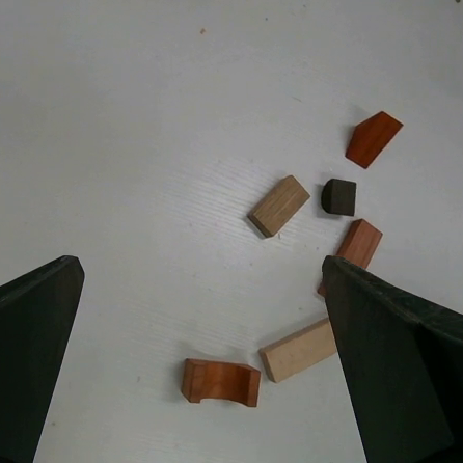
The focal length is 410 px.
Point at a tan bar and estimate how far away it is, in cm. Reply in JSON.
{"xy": [298, 350], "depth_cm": 37.2}
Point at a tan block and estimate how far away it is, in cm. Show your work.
Pixel: (278, 206)
Opposite edges: (257, 228), (299, 184)
Span in pixels = √((299 - 257)² + (228 - 184)²) = 61 px
Real span ≈ 6.2 cm
Depth = focal length · real span / span in pixels = 410 · 6.2 / 61 = 41.7 cm
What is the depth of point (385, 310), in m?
0.095
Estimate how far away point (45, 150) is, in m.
0.343
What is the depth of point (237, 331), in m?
0.370
